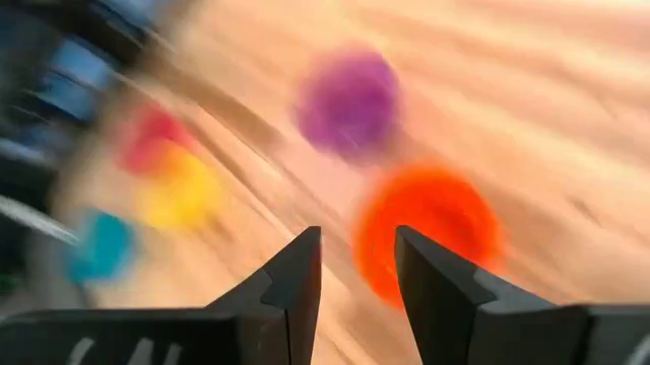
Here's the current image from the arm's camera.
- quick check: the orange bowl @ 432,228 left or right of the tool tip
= right
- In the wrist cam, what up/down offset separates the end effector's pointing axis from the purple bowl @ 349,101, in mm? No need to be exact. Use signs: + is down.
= -7
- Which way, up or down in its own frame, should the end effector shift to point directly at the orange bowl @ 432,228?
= down
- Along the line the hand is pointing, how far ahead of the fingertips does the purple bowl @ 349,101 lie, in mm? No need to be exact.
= 317
